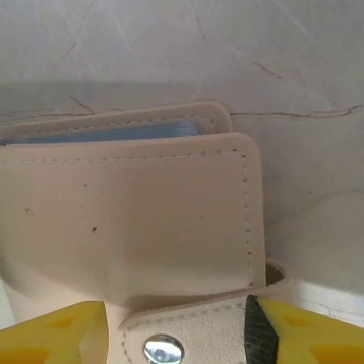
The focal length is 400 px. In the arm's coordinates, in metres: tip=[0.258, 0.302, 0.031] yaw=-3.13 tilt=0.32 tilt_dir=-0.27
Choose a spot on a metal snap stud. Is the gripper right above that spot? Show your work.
Metal snap stud: at (162, 350)
Spot straight below the gripper: (179, 316)
Gap right in the picture ≈ -0.004 m
Gap up in the picture ≈ -0.010 m
Picture right, in the arm's axes = (cos(yaw), sin(yaw)) = (cos(-3.13), sin(-3.13)) = (-1.000, -0.012)
Picture up, in the arm's axes = (-sin(yaw), cos(yaw)) = (0.012, -1.000)
Move = gap right * picture right + gap up * picture up = -0.004 * (-1.000, -0.012) + (-0.010) * (0.012, -1.000) = (0.004, 0.010) m
New position = tip + move = (0.258, 0.302) + (0.004, 0.010) = (0.262, 0.312) m
Length of the move = sqrt(0.004^2 + 0.010^2) = 0.011 m
Lined up (within 0.02 m)? 0.011 < 0.02, so yes
